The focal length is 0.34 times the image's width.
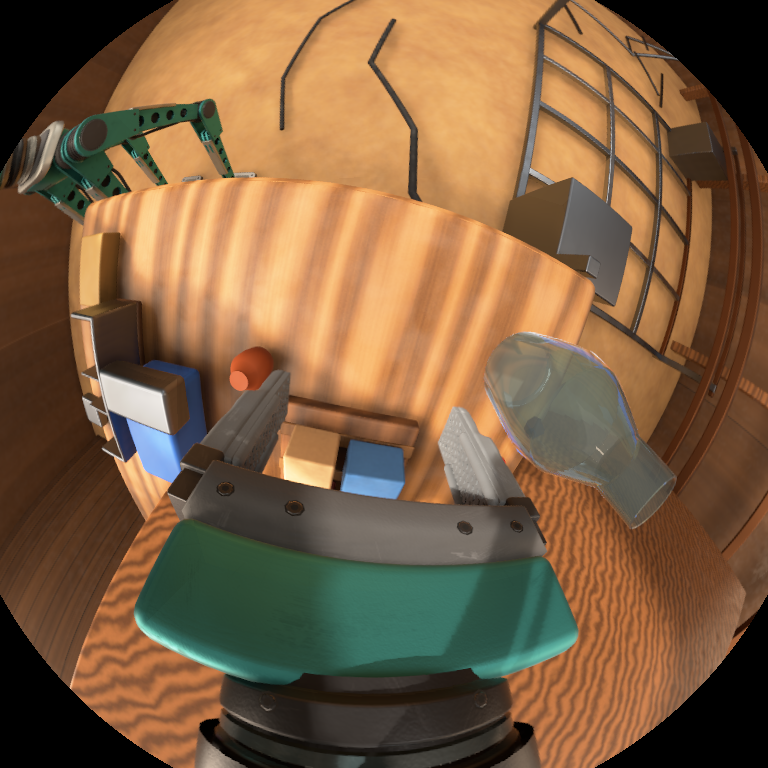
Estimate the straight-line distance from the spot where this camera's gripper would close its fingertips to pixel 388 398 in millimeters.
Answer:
113

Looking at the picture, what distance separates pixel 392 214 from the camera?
0.631ft

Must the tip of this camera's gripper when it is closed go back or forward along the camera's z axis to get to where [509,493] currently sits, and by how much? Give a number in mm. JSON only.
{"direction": "back", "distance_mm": 64}

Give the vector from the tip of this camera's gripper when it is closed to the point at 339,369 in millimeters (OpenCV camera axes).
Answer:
(-34, -29, 98)

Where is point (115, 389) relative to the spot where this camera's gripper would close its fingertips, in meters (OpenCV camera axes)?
(-0.250, -0.010, 0.007)

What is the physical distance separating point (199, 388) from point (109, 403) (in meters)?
0.11

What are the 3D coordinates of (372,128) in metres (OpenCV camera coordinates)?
(-0.044, -0.973, 0.669)

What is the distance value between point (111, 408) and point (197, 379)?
110 mm

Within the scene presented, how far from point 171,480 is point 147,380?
0.14m

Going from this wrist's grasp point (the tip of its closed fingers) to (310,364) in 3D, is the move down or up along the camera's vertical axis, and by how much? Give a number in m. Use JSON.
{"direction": "up", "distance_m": 0.034}

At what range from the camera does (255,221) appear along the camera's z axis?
0.19m

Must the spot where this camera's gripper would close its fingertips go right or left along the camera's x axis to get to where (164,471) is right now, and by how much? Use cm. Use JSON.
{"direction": "left", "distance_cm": 24.4}

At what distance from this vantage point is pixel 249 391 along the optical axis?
0.363 ft

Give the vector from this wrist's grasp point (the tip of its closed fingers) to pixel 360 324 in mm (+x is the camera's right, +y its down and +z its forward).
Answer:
(-12, -69, 80)

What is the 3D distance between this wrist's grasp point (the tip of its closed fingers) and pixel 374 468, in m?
0.10

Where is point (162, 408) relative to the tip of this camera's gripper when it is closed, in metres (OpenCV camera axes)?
(-0.181, 0.005, 0.017)

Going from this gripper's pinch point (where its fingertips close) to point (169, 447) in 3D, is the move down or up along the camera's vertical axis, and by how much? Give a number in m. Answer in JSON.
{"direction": "down", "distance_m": 0.050}

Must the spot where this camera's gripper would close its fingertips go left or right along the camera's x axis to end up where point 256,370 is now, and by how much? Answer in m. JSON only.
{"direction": "left", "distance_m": 0.100}

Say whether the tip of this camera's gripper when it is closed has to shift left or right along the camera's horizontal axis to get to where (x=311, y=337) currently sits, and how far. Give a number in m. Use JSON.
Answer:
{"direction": "left", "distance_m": 0.058}

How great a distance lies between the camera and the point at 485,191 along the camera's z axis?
0.79 metres
